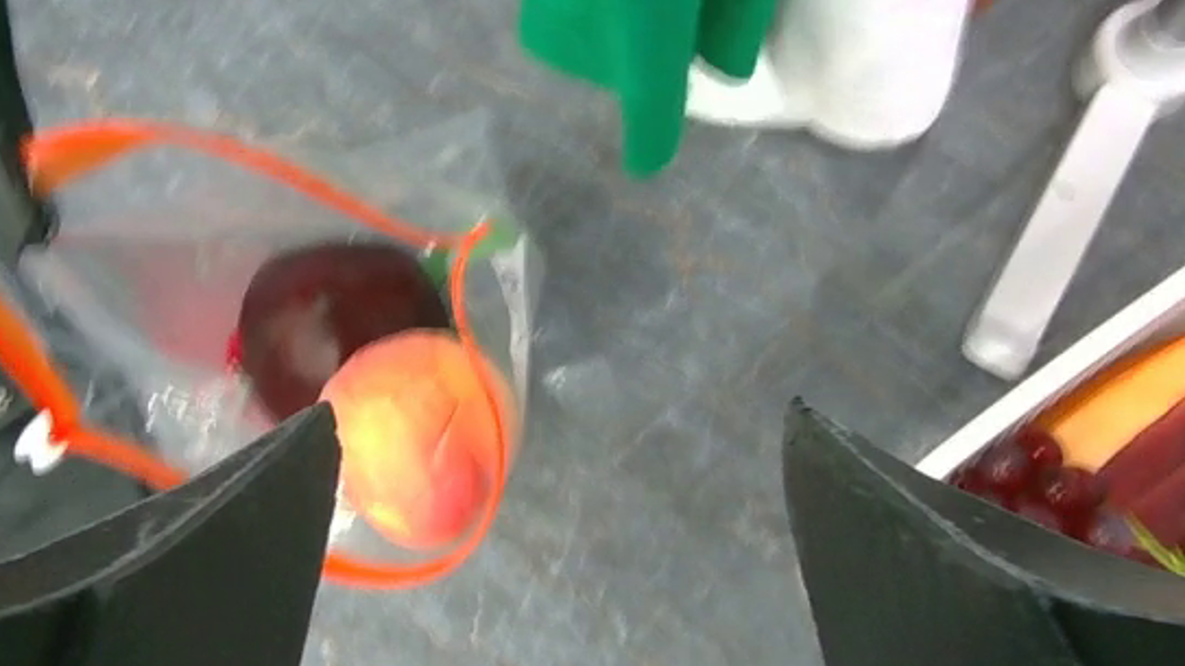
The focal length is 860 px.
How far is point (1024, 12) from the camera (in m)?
0.466
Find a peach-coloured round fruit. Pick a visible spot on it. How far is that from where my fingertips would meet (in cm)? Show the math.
Where the fingertips would meet: at (559, 431), depth ~ 14.9 cm
Peach-coloured round fruit: at (411, 398), depth ~ 25.1 cm
Forward = object depth - fingertip depth = 25.1 - 14.9 = 10.2 cm
Right of the fingertips ~ -4.5 cm
Down from the fingertips ~ 0.5 cm
Total distance = sqrt(forward**2 + right**2 + down**2) = sqrt(10.2**2 + (-4.5)**2 + 0.5**2) = 11.2 cm
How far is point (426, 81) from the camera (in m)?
0.511
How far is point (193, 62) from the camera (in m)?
0.540
